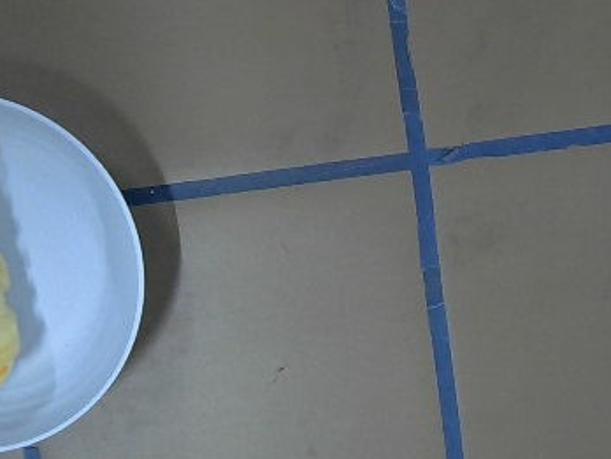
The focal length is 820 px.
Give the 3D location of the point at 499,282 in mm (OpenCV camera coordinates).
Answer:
(109, 30, 454)

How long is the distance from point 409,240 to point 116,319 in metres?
0.169

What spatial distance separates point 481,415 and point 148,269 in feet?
0.684

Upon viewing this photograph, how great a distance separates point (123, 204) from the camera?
17.51 inches

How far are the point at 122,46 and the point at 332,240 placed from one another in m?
0.158

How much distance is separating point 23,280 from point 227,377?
0.419 feet

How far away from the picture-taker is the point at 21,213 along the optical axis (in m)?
0.477

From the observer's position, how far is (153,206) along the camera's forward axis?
0.471 meters

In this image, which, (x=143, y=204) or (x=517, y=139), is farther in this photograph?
(x=143, y=204)

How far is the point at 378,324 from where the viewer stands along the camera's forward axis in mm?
465

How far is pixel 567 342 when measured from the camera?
1.491ft

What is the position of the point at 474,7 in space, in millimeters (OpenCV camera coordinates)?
(92, -121, 434)

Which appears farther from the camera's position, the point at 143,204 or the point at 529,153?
the point at 143,204

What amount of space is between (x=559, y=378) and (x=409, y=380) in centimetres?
8.6

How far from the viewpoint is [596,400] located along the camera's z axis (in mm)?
457

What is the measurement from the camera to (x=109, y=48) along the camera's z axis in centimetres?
46.1

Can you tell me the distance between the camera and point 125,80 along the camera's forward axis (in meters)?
0.462

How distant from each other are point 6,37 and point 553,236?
1.063ft

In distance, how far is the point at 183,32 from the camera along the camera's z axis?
1.491ft

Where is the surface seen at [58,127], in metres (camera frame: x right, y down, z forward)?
(-0.130, -0.054, 0.446)

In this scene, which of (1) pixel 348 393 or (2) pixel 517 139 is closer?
(2) pixel 517 139
